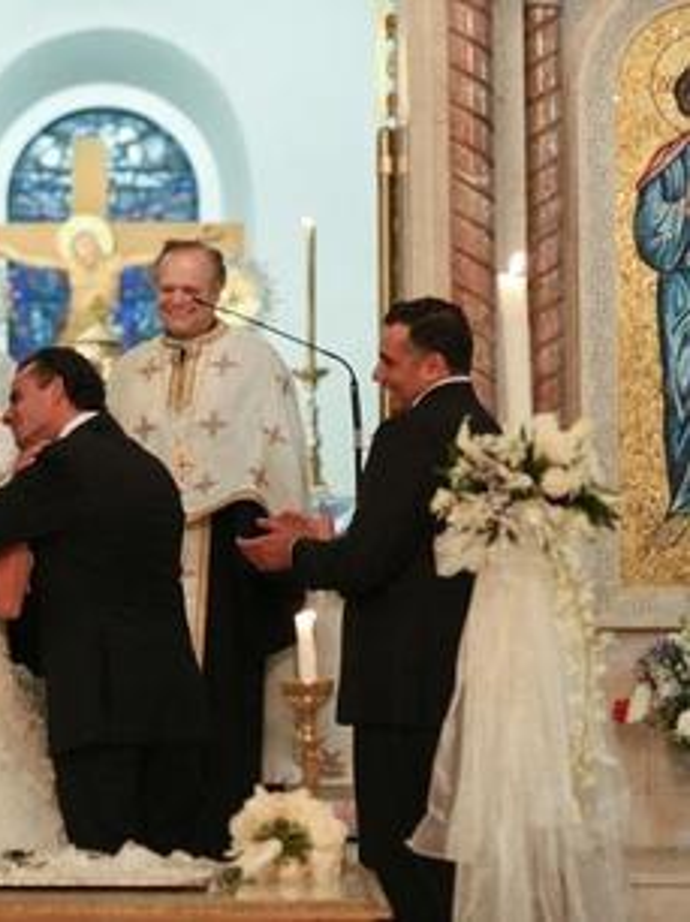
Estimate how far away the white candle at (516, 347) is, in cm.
666.0
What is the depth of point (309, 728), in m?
6.402
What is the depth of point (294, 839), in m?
6.121
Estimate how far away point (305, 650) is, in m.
6.457
